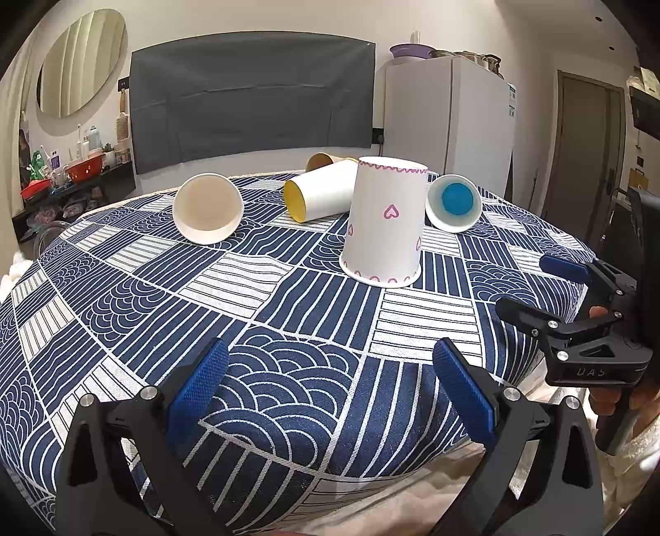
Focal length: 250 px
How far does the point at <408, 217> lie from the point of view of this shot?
17.2 cm.
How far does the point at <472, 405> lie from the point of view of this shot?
7.0 cm.
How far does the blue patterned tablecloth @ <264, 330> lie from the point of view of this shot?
15.0 cm.
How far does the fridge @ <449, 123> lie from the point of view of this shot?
79.0 cm.
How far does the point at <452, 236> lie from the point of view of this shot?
28.7 cm.
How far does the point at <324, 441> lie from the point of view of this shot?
9.2 cm.
